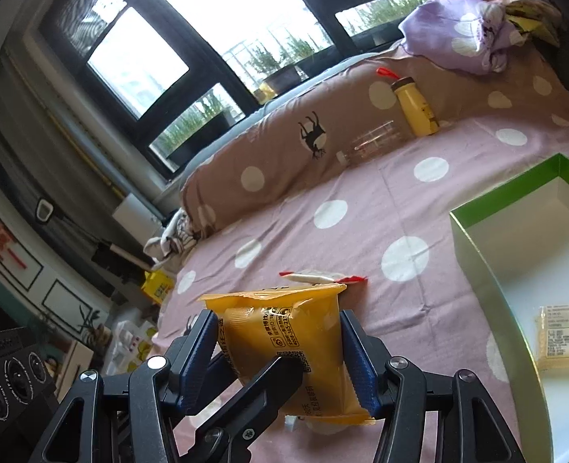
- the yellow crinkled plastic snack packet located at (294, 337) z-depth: 9.5 cm
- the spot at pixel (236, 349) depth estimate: 10.9 cm
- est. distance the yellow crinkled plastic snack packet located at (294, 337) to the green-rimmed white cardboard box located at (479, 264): 18.2 cm
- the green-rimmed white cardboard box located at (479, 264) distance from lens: 16.6 cm
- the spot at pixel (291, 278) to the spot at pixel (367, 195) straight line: 22.2 cm
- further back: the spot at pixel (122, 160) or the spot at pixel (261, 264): the spot at pixel (122, 160)
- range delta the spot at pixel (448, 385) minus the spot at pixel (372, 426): -10.8 cm
